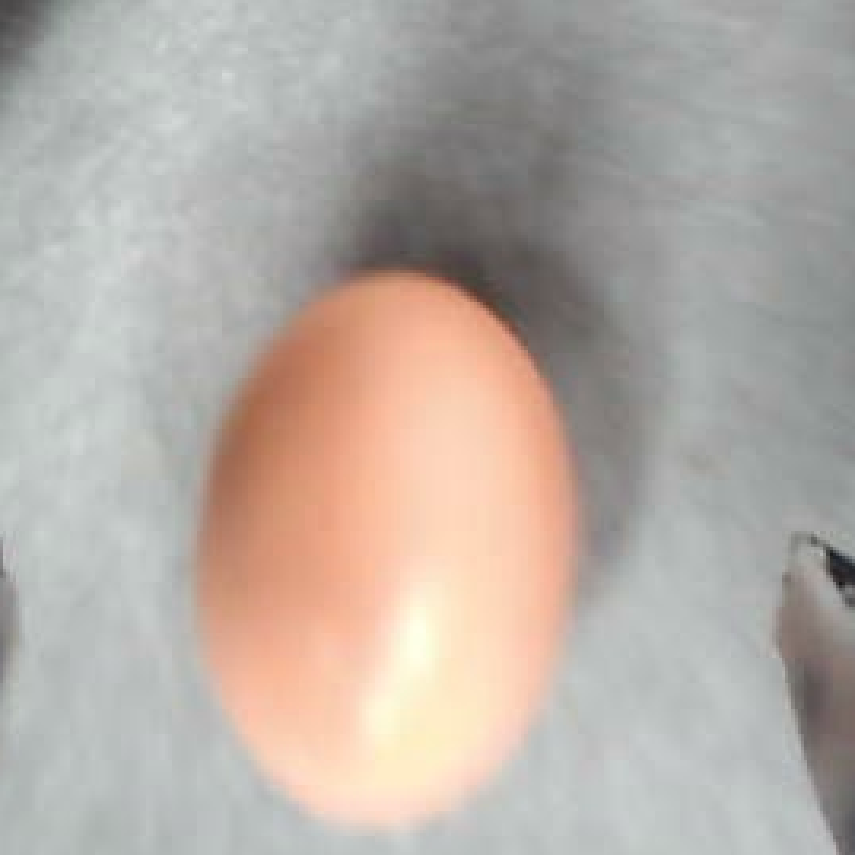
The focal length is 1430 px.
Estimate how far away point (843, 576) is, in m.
0.12
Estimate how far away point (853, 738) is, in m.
0.12
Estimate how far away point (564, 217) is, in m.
0.19
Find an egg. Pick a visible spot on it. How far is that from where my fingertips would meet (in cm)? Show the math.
Where the fingertips would meet: pixel (399, 574), depth ~ 13.4 cm
Egg: pixel (389, 545), depth ~ 15.2 cm
Ahead = object depth - fingertip depth = 15.2 - 13.4 = 1.8 cm
Right of the fingertips ~ -0.1 cm
Down from the fingertips ~ 0.0 cm
Total distance = sqrt(ahead**2 + right**2 + down**2) = sqrt(1.8**2 + (-0.1)**2 + 0.0**2) = 1.8 cm
